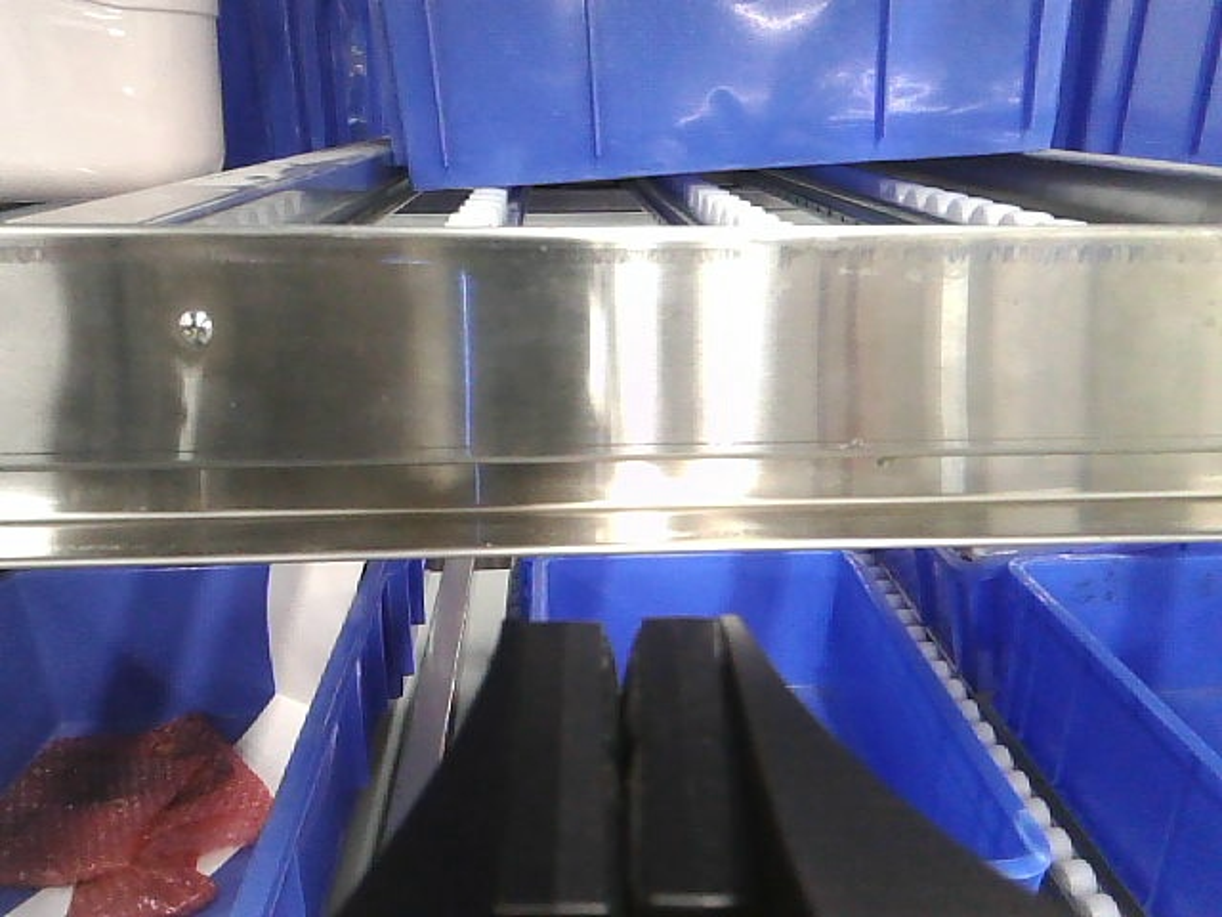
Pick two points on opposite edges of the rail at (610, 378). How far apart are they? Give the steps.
Actual span: about 9.4 cm
Edges: (610, 230), (611, 551)
Span in the image = sqrt((611 - 610)^2 + (551 - 230)^2) = 321 px
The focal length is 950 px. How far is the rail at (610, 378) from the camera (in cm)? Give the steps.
Distance from the camera = focal length * actual span / span in the image = 950 * 9.4 / 321 = 27.8 cm
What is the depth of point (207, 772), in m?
0.836
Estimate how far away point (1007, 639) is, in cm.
85.5
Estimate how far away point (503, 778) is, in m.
0.084
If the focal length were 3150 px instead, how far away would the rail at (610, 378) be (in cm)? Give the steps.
Distance from the camera = focal length * actual span / span in the image = 3150 * 9.4 / 321 = 92.2 cm
